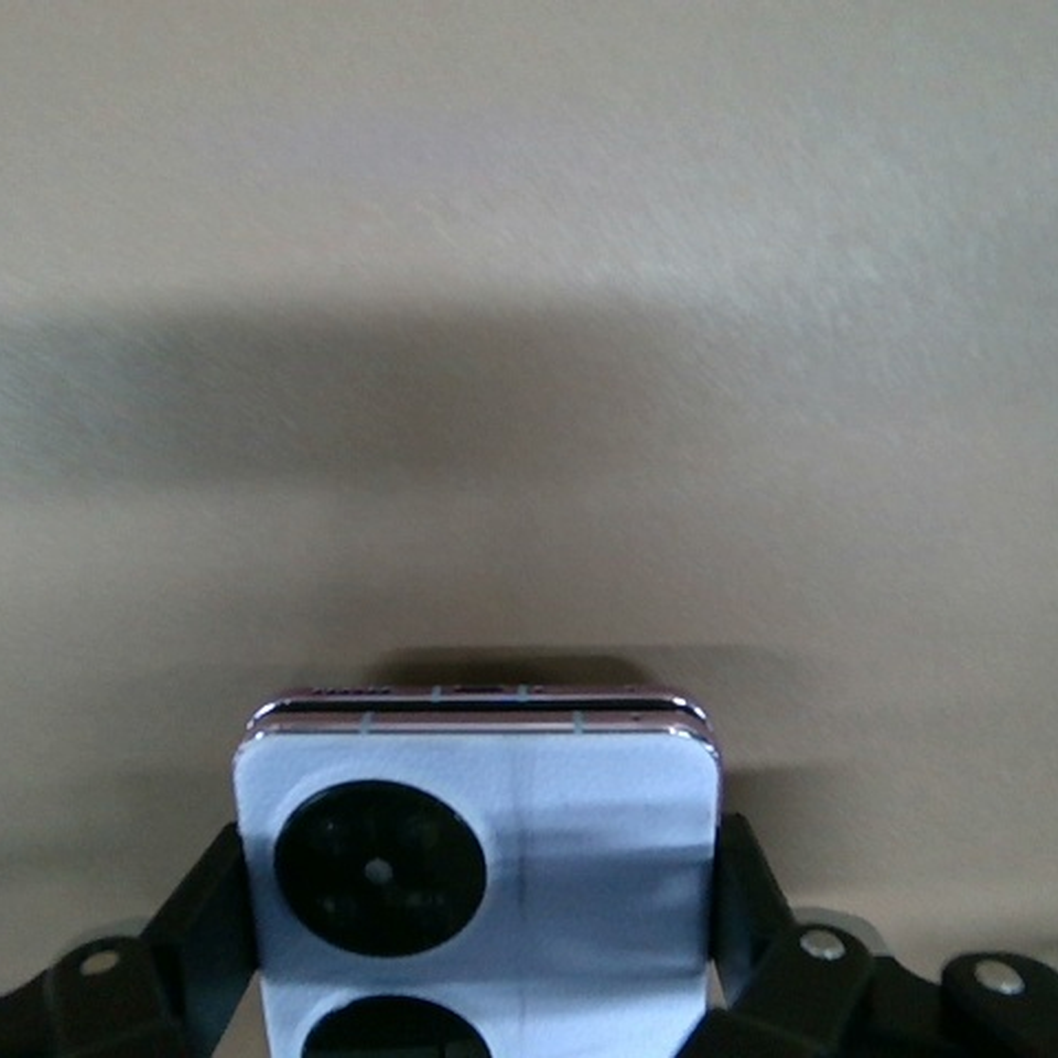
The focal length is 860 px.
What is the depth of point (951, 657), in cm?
15.5
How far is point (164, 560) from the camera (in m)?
0.153
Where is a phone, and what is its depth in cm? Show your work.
Pixel: (474, 847)
Endpoints: (250, 871), (710, 871)
Size in the image = 710 - 250 = 460 px
Physical size ≈ 7.1 cm
Distance from the camera = focal length × physical size / size in the image = 860 × 7.1 / 460 = 13.3 cm
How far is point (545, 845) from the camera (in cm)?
12.9
